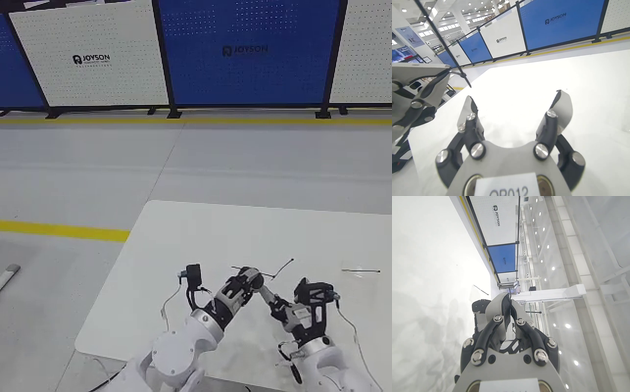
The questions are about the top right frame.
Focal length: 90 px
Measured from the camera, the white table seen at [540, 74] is 0.36 metres away.
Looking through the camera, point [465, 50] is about 3.42 metres away.
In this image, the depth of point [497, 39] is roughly 2.51 metres.
